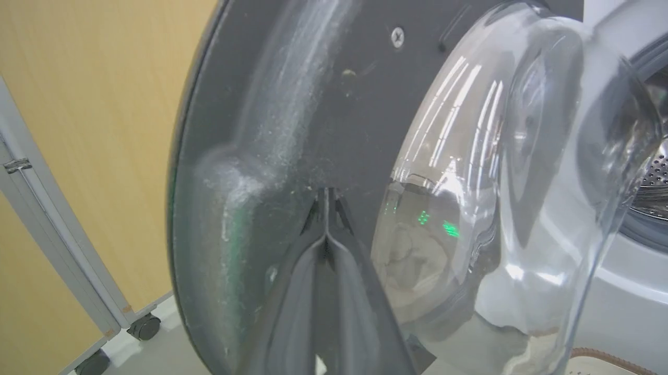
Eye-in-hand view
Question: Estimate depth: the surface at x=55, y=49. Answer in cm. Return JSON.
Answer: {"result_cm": 41.4}

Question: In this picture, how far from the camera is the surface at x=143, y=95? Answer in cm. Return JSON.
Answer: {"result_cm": 54.9}

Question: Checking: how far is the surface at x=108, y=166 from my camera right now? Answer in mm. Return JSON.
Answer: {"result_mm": 524}

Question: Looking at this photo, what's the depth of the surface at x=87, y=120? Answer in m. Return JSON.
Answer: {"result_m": 0.479}

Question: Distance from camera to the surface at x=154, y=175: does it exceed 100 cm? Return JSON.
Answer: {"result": false}

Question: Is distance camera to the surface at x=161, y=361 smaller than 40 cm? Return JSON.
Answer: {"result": false}

